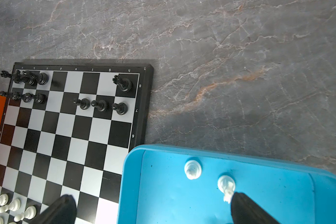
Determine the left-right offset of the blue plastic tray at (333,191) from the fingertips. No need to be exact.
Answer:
Right by 15 cm.
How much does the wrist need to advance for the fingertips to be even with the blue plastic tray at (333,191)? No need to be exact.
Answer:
Roughly 3 cm.
